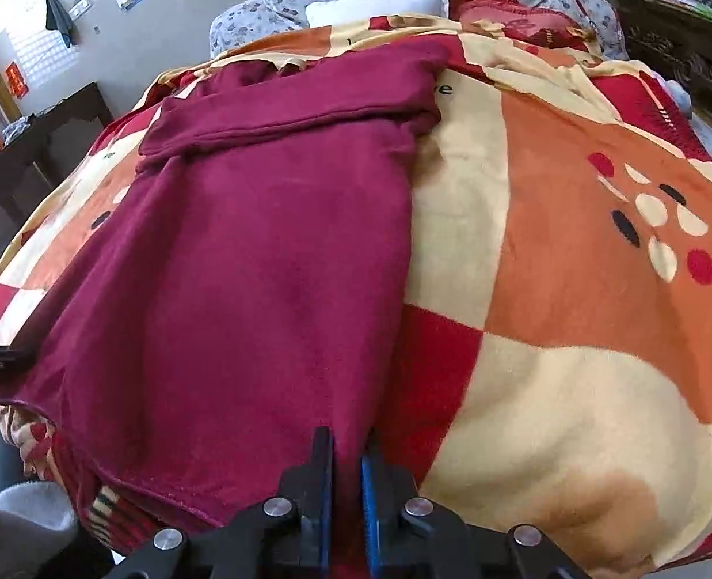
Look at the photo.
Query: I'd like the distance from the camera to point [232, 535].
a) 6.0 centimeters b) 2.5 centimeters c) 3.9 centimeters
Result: a)
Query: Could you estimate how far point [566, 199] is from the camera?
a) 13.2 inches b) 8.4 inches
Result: b)
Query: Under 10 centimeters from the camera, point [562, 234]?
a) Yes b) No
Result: b)
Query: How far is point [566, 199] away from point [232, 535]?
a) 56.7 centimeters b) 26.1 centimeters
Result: b)
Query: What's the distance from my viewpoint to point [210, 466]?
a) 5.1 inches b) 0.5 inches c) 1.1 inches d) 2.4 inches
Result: a)
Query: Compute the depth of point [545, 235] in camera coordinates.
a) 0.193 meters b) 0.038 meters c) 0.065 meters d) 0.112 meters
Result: a)
